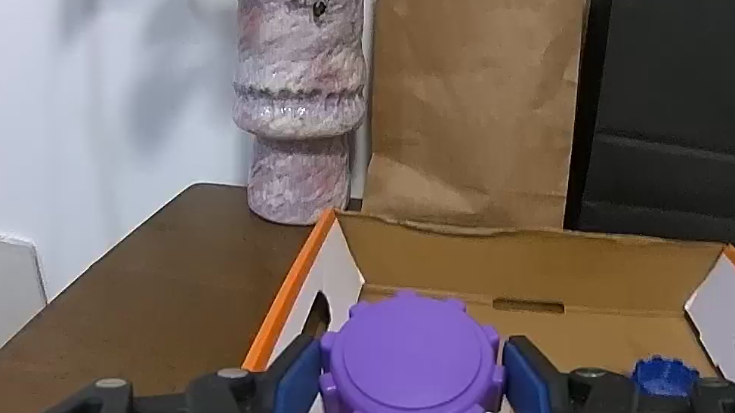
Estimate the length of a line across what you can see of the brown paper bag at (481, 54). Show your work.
Actual size ≈ 20.4 cm
Edges: (374, 47), (578, 62)
Size in the image = √((578 - 374)² + (62 - 47)²) = 205 px
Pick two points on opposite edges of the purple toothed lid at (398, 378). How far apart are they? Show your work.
Actual size ≈ 4.5 cm
Edges: (321, 377), (503, 380)
Size in the image = √((503 - 321)² + (380 - 377)²) = 182 px
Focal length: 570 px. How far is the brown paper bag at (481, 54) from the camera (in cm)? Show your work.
Depth = focal length · actual size / size in the image = 570 · 20.4 / 205 = 56.7 cm
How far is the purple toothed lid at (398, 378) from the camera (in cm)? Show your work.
Depth = focal length · actual size / size in the image = 570 · 4.5 / 182 = 14.1 cm
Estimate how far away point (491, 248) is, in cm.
43.0
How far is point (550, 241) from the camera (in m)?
0.424
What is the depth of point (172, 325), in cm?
38.7
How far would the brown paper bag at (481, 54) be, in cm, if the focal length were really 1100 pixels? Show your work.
Depth = focal length · actual size / size in the image = 1100 · 20.4 / 205 = 109.5 cm
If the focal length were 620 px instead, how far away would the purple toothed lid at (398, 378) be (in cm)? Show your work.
Depth = focal length · actual size / size in the image = 620 · 4.5 / 182 = 15.3 cm
